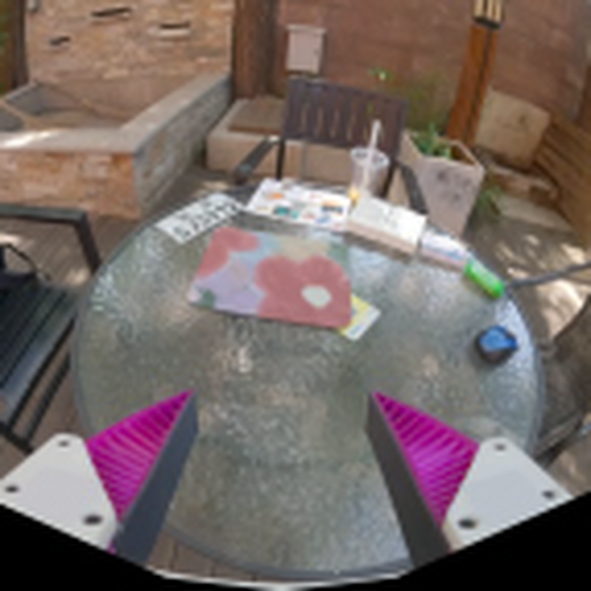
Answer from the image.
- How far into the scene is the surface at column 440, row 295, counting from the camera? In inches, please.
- 24.6 inches from the camera.
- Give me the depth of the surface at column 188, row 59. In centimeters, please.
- 274.0 centimeters, roughly.
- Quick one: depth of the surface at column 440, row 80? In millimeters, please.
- It's roughly 2890 millimeters from the lens.
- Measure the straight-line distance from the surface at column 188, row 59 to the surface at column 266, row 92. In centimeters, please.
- Straight line: 84.0 centimeters.
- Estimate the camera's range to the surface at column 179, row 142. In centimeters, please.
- About 212.7 centimeters from the camera.
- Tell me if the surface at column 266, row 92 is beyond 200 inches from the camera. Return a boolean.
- False
